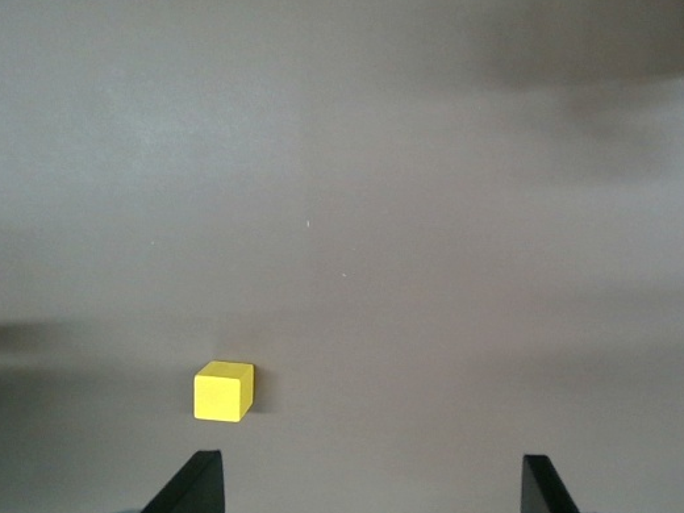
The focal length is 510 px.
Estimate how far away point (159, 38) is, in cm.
51.7
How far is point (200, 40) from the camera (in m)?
0.52
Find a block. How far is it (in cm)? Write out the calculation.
Pixel: (225, 384)
Edges: (194, 389), (253, 392)
Size in the image = √((253 - 194)² + (392 - 389)²) = 59 px
Actual size ≈ 6.2 cm
Distance from the camera = focal length × actual size / size in the image = 510 × 6.2 / 59 = 53.6 cm
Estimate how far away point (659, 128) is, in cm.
53.2
